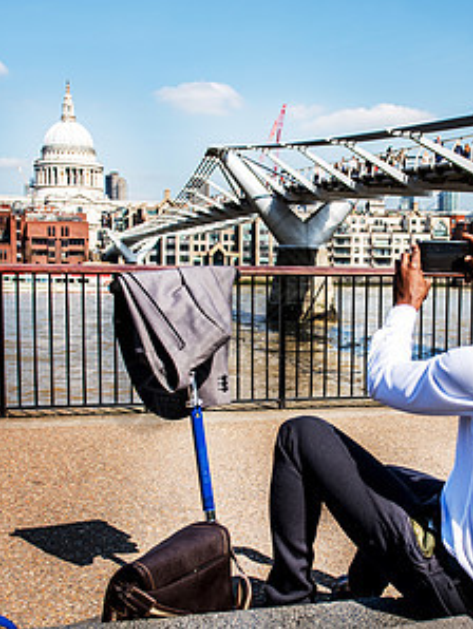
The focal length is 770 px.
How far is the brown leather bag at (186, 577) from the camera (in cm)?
197.7
